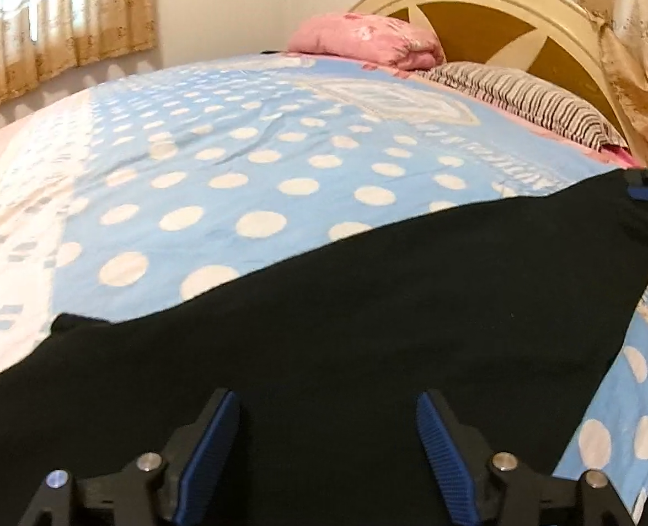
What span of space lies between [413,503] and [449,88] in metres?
0.982

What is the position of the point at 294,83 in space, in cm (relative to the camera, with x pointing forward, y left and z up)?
(61.5, 5.9, 36.6)

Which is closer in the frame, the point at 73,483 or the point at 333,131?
the point at 73,483

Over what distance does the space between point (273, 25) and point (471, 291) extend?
97.81 inches

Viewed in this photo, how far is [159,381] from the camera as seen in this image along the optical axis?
0.109m

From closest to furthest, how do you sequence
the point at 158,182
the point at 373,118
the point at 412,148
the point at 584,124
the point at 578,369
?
1. the point at 578,369
2. the point at 158,182
3. the point at 412,148
4. the point at 373,118
5. the point at 584,124

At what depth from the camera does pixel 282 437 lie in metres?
0.103

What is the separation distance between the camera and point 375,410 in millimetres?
113

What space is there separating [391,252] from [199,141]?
0.861 feet

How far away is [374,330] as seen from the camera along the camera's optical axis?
0.463 feet

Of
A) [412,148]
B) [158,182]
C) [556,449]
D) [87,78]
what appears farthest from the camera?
[87,78]

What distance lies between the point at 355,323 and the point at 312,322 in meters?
0.019

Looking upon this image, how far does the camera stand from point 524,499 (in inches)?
1.93

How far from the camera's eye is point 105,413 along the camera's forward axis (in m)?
0.096

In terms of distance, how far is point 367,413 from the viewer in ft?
0.368

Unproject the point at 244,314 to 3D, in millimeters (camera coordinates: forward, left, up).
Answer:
(138, 34, -21)

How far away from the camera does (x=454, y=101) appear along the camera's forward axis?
0.664 m

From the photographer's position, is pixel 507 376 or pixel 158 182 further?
pixel 158 182

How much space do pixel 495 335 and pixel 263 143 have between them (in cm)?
28.2

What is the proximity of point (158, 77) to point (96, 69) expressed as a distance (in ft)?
4.008

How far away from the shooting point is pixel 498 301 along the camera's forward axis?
16.6 cm

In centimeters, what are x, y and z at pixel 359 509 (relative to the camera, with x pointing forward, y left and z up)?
(8.5, -1.1, -7.7)

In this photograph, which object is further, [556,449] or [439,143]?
[439,143]
